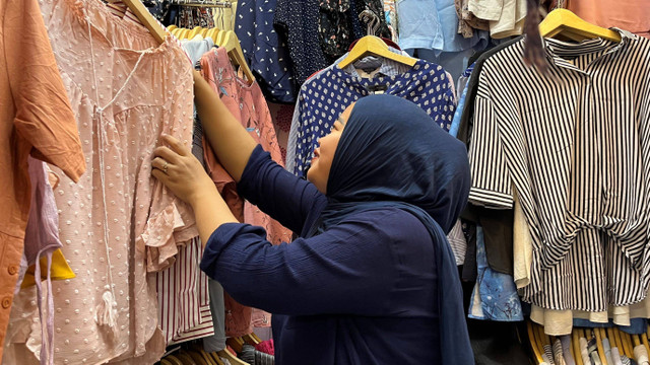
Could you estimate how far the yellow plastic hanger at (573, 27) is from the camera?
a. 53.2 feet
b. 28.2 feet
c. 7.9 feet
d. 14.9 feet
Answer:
c.
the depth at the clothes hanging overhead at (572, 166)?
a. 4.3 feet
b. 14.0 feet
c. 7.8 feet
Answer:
c.
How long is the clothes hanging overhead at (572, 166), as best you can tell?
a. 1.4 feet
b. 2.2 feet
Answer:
b.
